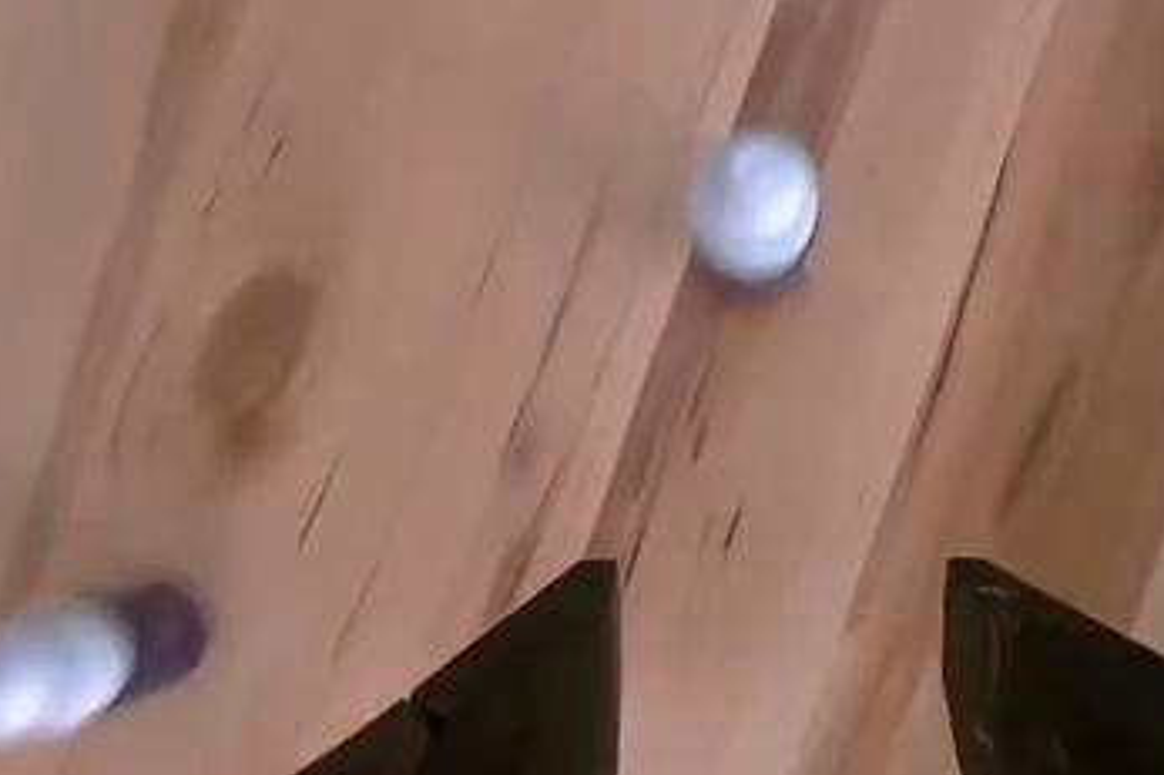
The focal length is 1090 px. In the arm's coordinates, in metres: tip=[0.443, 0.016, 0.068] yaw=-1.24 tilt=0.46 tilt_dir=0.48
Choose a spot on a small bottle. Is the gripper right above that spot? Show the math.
Small bottle: at (92, 649)
Going straight down, the gripper lands at: (780, 569)
Offset right in the picture ≈ -0.099 m
Offset up in the picture ≈ -0.010 m
Picture right, in the arm's axes = (cos(yaw), sin(yaw)) = (cos(-1.24), sin(-1.24)) = (0.325, -0.946)
Picture up, in the arm's axes = (-sin(yaw), cos(yaw)) = (0.946, 0.325)
Move = offset right · picture right + offset up · picture up = -0.099 · (0.325, -0.946) + (-0.010) · (0.946, 0.325) = (-0.042, 0.090) m
New position = tip + move = (0.443, 0.016) + (-0.042, 0.090) = (0.401, 0.106) m
Distance to move = √((-0.042)² + 0.090²) = 0.099 m
Lined up (within 0.02 m)? 0.099 ≥ 0.02, so no
